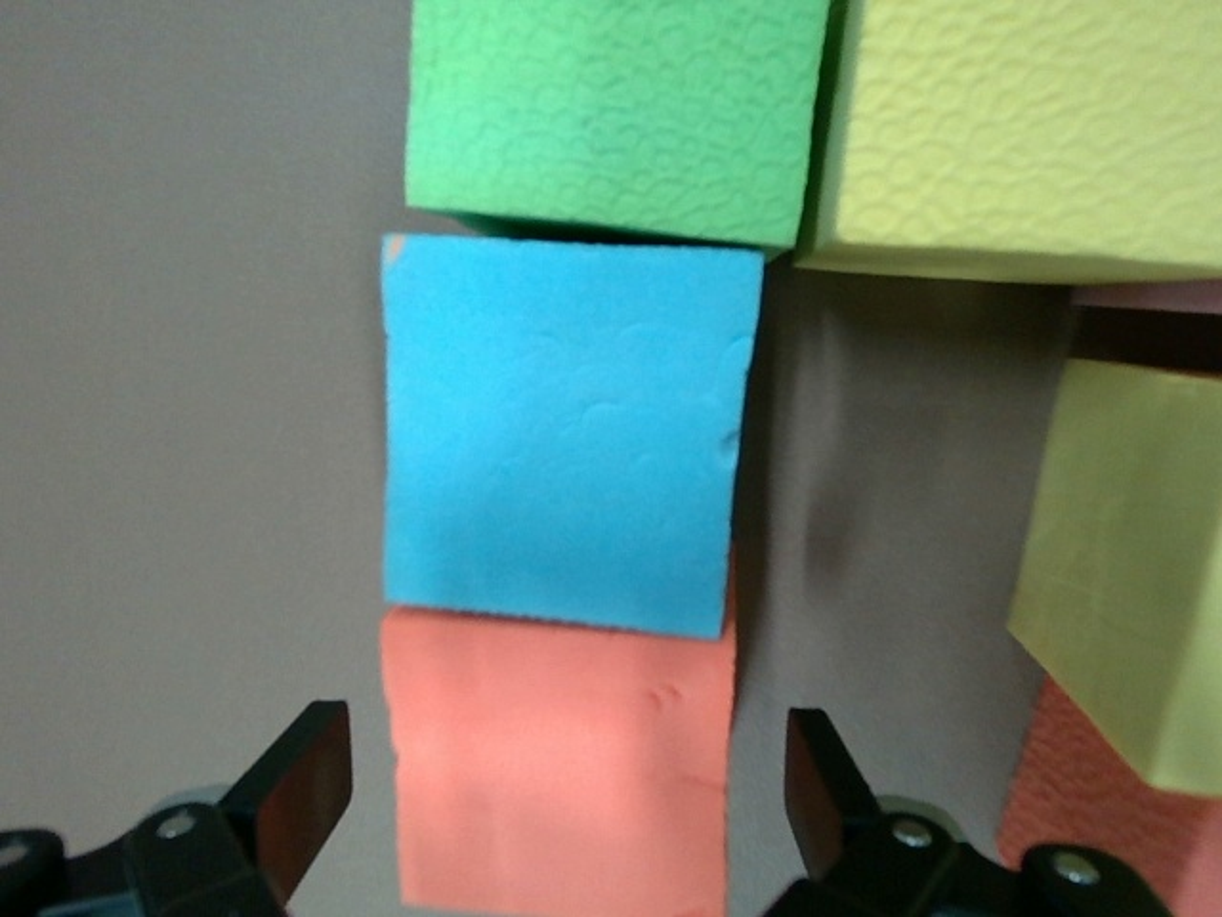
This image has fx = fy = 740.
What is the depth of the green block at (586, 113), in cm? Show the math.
Actual span: about 5.8 cm
Edge pixels: (410, 105), (811, 124)
Span in the image = sqrt((811 - 410)^2 + (124 - 105)^2) = 401 px
Depth = focal length * actual span / span in the image = 740 * 5.8 / 401 = 10.7 cm
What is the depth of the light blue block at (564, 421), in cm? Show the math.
Actual span: about 6.0 cm
Edge pixels: (555, 620), (573, 244)
Span in the image = sqrt((573 - 555)^2 + (620 - 244)^2) = 376 px
Depth = focal length * actual span / span in the image = 740 * 6.0 / 376 = 11.8 cm
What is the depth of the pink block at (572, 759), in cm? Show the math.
Actual span: about 5.8 cm
Edge pixels: (398, 759), (726, 759)
Span in the image = 726 - 398 = 328 px
Depth = focal length * actual span / span in the image = 740 * 5.8 / 328 = 13.1 cm
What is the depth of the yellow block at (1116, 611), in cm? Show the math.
Actual span: about 6.9 cm
Edge pixels: (1116, 365), (1116, 747)
Span in the image = 747 - 365 = 382 px
Depth = focal length * actual span / span in the image = 740 * 6.9 / 382 = 13.4 cm
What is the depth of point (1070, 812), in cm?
15.2
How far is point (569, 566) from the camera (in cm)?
12.2
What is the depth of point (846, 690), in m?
0.18
